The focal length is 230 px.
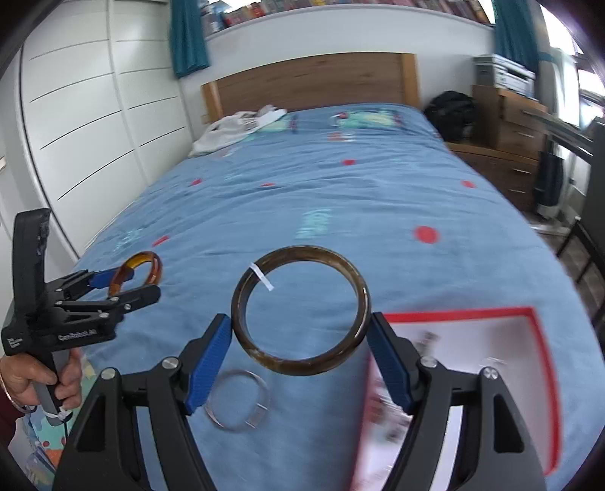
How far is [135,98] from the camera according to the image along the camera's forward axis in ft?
3.260

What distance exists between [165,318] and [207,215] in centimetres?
28.9

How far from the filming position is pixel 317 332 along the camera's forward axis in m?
0.248

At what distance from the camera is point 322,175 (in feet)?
1.921

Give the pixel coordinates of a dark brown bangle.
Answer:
(303, 368)

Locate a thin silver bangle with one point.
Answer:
(235, 429)

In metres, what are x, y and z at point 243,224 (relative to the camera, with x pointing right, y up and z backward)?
(-0.111, 0.060, -0.454)

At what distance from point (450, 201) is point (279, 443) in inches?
20.32

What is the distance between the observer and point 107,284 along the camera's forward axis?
190 millimetres

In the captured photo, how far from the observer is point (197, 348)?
0.083 meters

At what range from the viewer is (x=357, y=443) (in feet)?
0.485

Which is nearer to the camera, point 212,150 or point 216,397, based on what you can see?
point 216,397

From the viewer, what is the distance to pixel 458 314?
0.197m

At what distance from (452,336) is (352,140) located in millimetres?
841

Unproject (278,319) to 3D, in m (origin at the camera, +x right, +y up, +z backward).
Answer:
(-0.024, -0.077, -0.268)

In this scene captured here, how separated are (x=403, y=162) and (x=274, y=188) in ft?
1.263

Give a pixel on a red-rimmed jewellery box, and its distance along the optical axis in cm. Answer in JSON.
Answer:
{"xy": [454, 316], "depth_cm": 20.0}

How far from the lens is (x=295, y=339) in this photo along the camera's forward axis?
244 mm

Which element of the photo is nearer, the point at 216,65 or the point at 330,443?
the point at 330,443

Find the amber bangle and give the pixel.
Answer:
[156,264]

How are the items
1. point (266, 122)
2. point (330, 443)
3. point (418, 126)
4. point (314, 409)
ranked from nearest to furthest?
1. point (330, 443)
2. point (314, 409)
3. point (418, 126)
4. point (266, 122)
